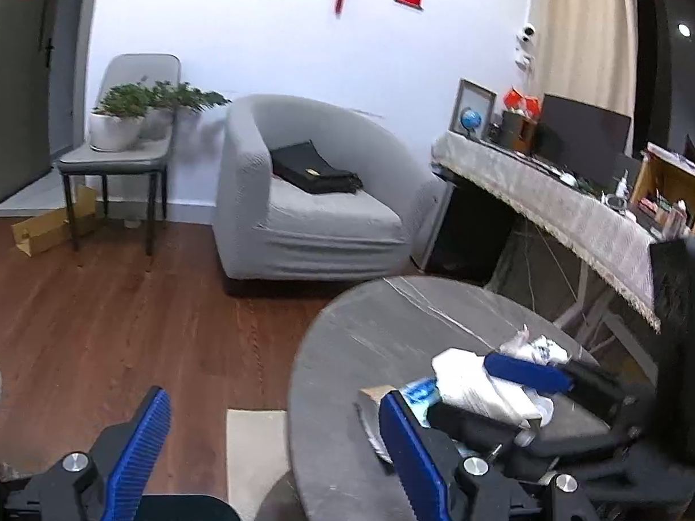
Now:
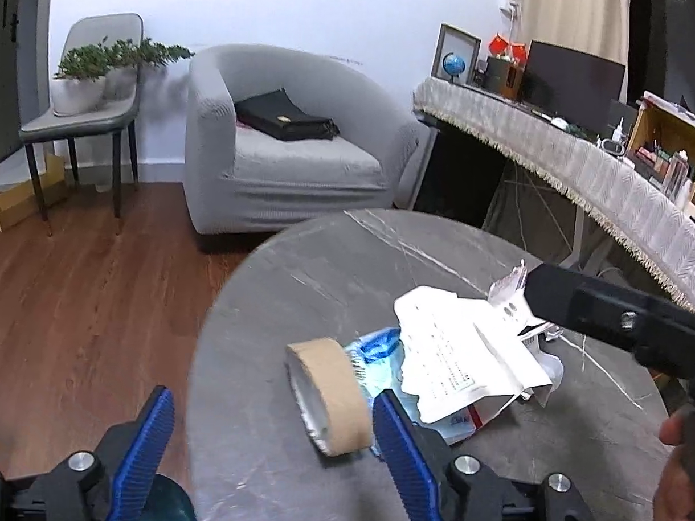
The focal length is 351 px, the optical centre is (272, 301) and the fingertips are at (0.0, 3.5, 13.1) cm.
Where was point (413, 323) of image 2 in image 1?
[446, 375]
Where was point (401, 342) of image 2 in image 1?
[437, 388]
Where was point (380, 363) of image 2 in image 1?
[421, 403]
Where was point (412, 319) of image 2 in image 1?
[444, 372]
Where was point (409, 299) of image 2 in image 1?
[442, 357]
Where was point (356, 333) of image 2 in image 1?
[402, 382]
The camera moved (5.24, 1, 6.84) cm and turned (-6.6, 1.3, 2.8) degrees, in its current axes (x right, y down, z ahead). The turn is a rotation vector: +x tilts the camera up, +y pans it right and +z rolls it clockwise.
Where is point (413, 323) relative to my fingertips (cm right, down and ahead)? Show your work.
In image 1: (446, 375)
Lens distortion: too large to triangulate
Estimated depth: about 17.3 cm
Right of the camera: about 7.4 cm
Down from the camera: about 1.1 cm
From the fingertips = (right, down, depth) - fingertips = (7.4, 1.1, 17.3) - (0.0, 3.5, 13.1) = (7.4, -2.4, 4.2) cm
Between the fingers? no
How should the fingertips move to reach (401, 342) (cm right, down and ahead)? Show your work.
In image 1: (437, 388)
Lens distortion: too large to triangulate
Estimated depth: about 18.8 cm
Right of the camera: about 7.3 cm
Down from the camera: about 2.3 cm
From the fingertips = (right, down, depth) - fingertips = (7.3, 2.3, 18.8) - (0.0, 3.5, 13.1) = (7.3, -1.2, 5.7) cm
Between the fingers? no
